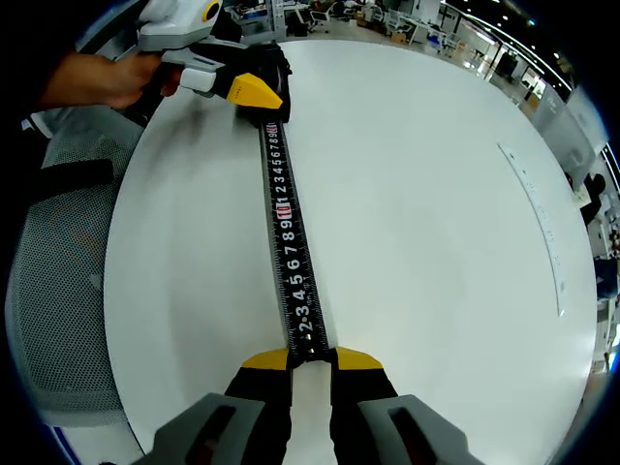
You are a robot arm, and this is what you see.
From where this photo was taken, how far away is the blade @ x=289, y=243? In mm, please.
about 129 mm

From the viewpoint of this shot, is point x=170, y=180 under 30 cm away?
yes

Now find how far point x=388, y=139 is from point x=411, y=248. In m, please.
about 0.119 m

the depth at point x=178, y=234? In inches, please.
about 6.0 in

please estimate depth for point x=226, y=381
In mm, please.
about 118 mm

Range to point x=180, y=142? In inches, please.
about 7.4 in

